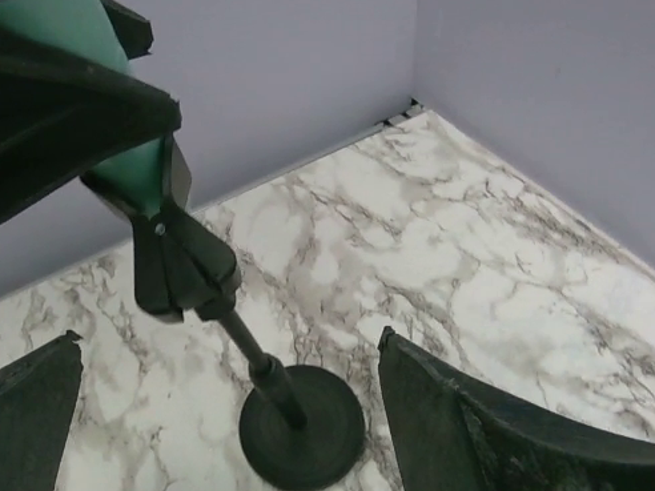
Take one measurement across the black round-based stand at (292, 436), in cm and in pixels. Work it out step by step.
Real size ≈ 10.9 cm
Endpoints: (250, 465), (354, 396)
Apparent size = sqrt((354 - 250)^2 + (465 - 396)^2) = 125 px
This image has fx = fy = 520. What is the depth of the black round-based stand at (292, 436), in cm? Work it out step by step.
Distance from the camera = focal length * real size / apparent size = 520 * 10.9 / 125 = 45.3 cm
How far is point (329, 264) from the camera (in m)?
0.575
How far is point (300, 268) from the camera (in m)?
0.578
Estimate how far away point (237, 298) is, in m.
0.567
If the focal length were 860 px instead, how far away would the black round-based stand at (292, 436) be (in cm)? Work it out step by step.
Distance from the camera = focal length * real size / apparent size = 860 * 10.9 / 125 = 75.0 cm
